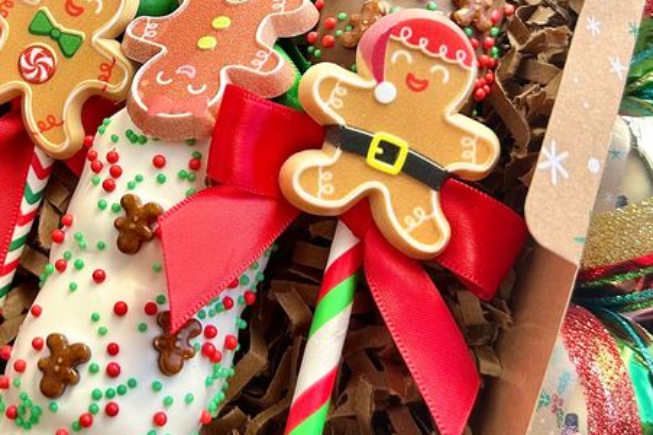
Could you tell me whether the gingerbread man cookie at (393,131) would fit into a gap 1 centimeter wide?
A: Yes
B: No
B
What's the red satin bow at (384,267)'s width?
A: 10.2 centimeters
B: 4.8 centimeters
B
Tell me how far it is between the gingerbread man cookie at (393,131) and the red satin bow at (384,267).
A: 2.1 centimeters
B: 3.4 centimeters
A
